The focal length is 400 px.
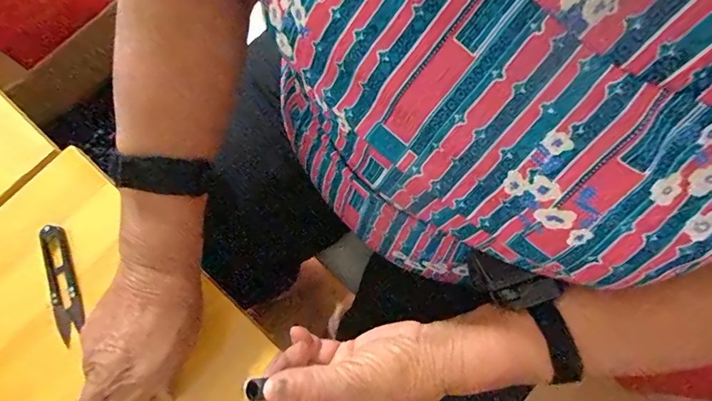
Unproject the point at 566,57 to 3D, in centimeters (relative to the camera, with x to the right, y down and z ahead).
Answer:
(8.3, -5.6, 15.9)

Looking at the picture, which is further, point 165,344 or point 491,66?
point 165,344

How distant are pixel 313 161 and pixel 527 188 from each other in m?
0.19

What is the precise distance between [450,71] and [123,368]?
27.5 cm

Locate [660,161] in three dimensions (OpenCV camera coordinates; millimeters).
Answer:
(122, -16, 161)

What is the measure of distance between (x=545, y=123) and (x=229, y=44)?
0.20 m

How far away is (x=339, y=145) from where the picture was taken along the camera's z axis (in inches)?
11.26

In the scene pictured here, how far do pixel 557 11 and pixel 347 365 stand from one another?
224 millimetres

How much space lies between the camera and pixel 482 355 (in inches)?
10.31

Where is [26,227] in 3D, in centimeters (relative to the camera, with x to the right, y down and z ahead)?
(-29.5, 2.4, 36.1)

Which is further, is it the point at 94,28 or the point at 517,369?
the point at 94,28

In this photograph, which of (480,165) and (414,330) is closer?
(480,165)

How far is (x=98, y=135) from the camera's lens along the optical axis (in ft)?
2.45

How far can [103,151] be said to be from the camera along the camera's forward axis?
751 millimetres

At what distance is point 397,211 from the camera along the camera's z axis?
0.940ft

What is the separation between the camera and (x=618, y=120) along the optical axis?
15.7 cm

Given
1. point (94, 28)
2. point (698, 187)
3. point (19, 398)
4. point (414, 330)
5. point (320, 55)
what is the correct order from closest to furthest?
point (698, 187) < point (320, 55) < point (414, 330) < point (19, 398) < point (94, 28)

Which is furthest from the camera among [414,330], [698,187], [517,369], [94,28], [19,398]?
[94,28]

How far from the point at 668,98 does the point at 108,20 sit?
881 millimetres

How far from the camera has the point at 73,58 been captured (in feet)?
2.40

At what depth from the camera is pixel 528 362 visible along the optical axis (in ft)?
0.85

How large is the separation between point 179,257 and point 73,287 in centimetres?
13.3

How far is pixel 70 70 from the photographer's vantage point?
0.74 meters
